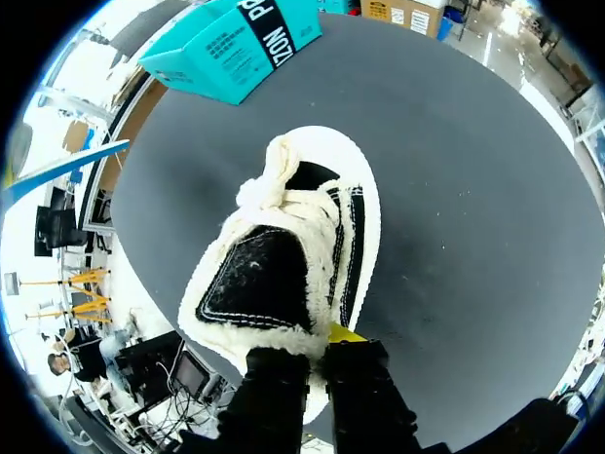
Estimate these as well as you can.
Operator: Distance, pixel [391, 246] to pixel [412, 157]?
1. 4.1 inches
2. 2.3 inches
3. 7.4 inches
Robot: 1
Operator: Pixel [467, 237] vs pixel [220, 174]: is the first one farther from the camera?
1. Yes
2. No
Robot: 2
Operator: Pixel [189, 135] is how far from the camera?
1. 16.8 inches
2. 11.6 inches
Robot: 2
Operator: Measure how far pixel [432, 125] and pixel [189, 135] are from each other.
1. 9.9 inches
2. 6.7 inches
3. 14.6 inches
Robot: 3
Operator: I want to know how far pixel [412, 157] is from the camera.
1. 4.4 inches
2. 7.8 inches
Robot: 2
Operator: Compute the depth of pixel [432, 125] in camera coordinates.
1. 7.7 inches
2. 4.7 inches
Robot: 1
Operator: Pixel [238, 117] and pixel [391, 246]: which of them is farther from the lens?
1. pixel [391, 246]
2. pixel [238, 117]
Robot: 2
